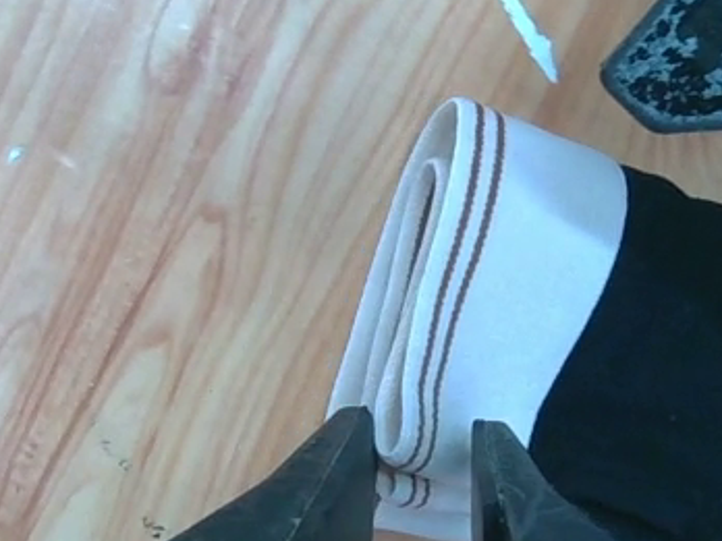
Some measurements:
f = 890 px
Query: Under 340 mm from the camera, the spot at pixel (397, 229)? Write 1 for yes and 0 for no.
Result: 1
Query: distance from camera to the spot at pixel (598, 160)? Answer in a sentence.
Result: The camera is 156 mm from the spot at pixel (598, 160).
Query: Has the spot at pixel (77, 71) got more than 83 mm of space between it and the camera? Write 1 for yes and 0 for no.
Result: 1
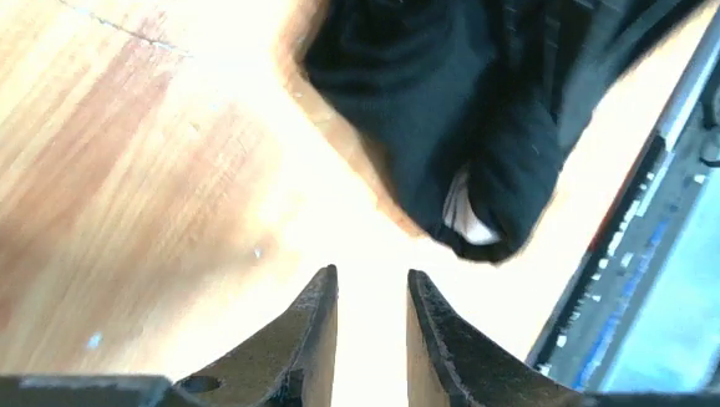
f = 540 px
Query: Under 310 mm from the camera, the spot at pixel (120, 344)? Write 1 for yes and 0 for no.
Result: 1
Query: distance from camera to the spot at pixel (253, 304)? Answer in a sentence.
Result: The camera is 164 mm from the spot at pixel (253, 304).
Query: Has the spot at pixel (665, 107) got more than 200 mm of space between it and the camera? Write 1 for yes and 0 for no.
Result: 1
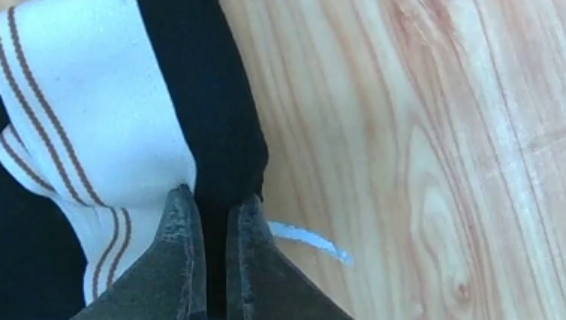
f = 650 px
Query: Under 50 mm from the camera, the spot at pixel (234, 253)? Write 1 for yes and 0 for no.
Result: 0
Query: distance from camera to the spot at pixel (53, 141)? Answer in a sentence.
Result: The camera is 154 mm from the spot at pixel (53, 141).
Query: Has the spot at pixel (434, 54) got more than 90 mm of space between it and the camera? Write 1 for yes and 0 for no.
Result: 1
